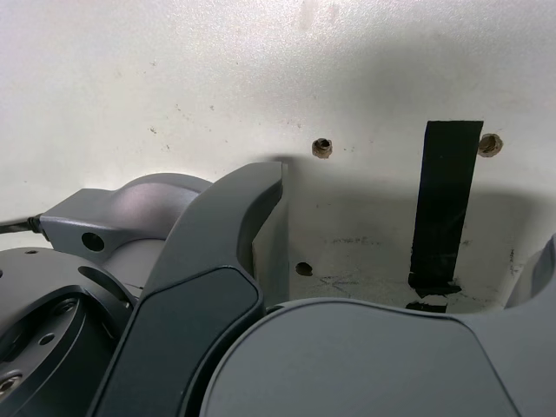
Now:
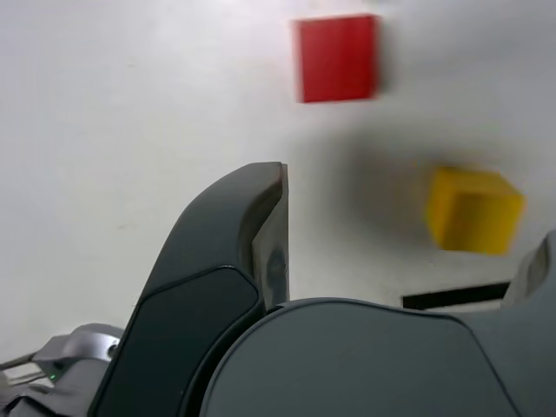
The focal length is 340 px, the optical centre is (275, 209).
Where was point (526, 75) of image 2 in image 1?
out of view
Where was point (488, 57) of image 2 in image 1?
out of view
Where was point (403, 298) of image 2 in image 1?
out of view
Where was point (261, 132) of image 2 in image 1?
out of view
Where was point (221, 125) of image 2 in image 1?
out of view
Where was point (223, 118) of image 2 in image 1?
out of view
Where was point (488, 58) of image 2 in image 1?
out of view
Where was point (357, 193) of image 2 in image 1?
out of view
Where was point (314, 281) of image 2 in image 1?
out of view
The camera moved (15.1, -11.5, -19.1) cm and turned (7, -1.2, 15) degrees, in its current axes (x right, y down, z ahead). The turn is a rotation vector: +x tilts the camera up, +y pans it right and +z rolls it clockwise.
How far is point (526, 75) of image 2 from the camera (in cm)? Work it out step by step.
Same point in image 1: out of view, so can't triangulate
Depth ~ 18.8 cm
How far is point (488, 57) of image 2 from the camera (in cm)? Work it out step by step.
Same point in image 1: out of view, so can't triangulate
Depth ~ 18.7 cm
